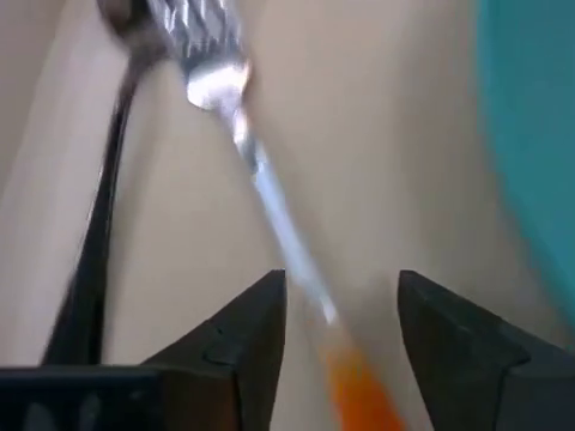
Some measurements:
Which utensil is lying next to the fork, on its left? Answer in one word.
Spoon
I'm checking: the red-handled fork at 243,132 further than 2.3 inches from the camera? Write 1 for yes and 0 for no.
1
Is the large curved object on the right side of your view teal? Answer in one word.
Yes
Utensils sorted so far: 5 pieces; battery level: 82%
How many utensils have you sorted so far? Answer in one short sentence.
I have sorted 5 pieces so far.
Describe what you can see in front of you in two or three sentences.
A metal fork with an orange handle end lies on a pale surface, with a dark spoon to its left. Part of a large teal object with a curved edge is visible on the right. Your black gripper fingers are at the bottom of the view, on either side of the fork's handle.
